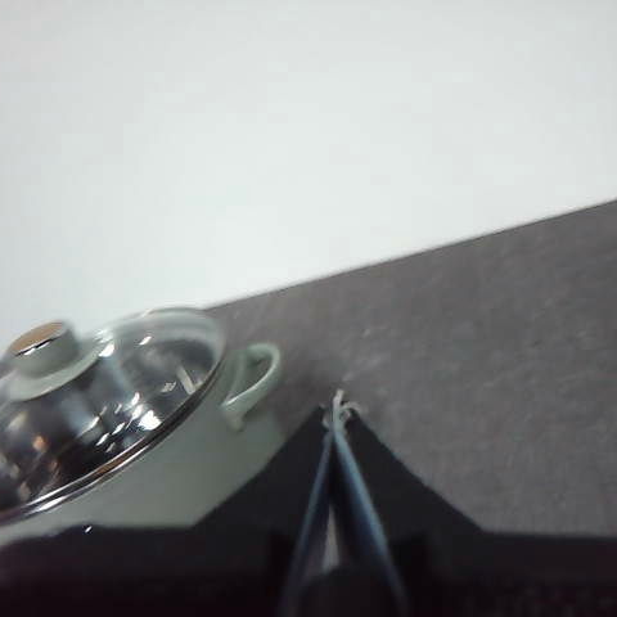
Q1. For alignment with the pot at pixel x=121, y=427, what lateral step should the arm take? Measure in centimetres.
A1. left 18.9

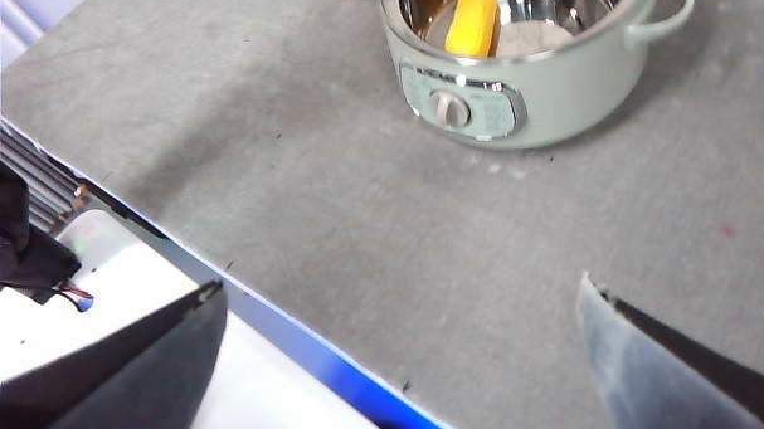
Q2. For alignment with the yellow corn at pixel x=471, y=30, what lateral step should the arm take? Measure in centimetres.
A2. right 5.4

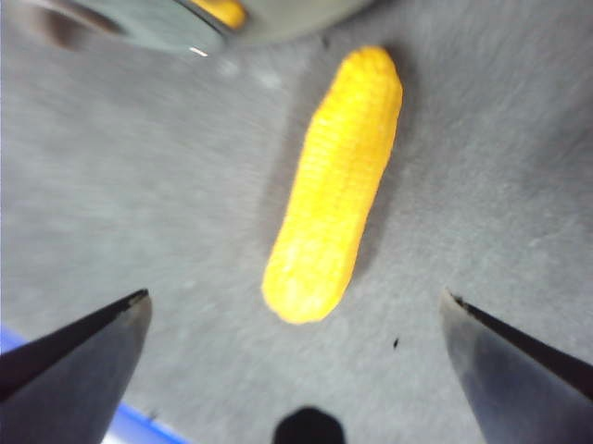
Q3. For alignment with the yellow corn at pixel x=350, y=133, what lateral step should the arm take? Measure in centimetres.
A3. right 2.0

